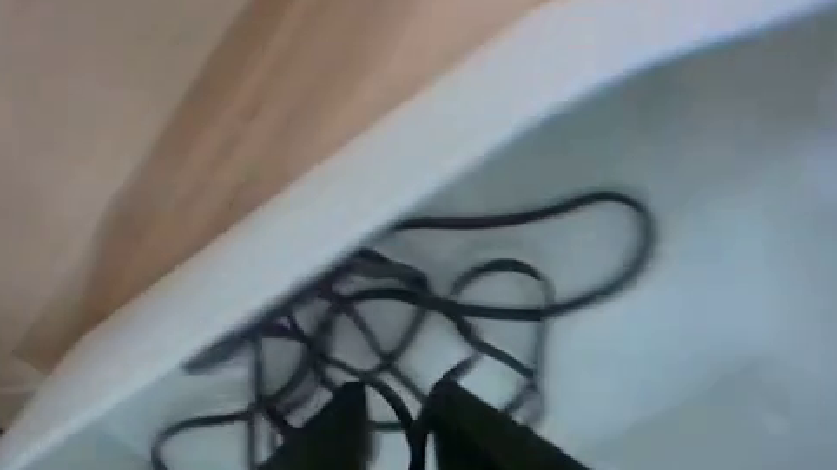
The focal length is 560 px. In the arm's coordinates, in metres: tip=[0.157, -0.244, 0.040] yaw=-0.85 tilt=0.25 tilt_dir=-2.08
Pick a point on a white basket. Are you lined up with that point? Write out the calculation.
White basket: at (724, 373)
Spot straight below the gripper: (375, 285)
Offset right in the image ≈ 0.109 m
Offset up in the image ≈ -0.035 m
Image right, in the arm's axes = (cos(yaw), sin(yaw)) = (cos(-0.85), sin(-0.85)) = (0.660, -0.751)
Image up, in the arm's axes = (-sin(yaw), cos(yaw)) = (0.751, 0.660)
Move = offset right * image right + offset up * image up = 0.109 * (0.660, -0.751) + (-0.035) * (0.751, 0.660) = (0.046, -0.105) m
New position = tip + move = (0.157, -0.244) + (0.046, -0.105) = (0.203, -0.349) m
Distance to move = sqrt(0.046^2 + (-0.105)^2) = 0.115 m
Lined up (within 0.02 m)? 0.115 >= 0.02, so no
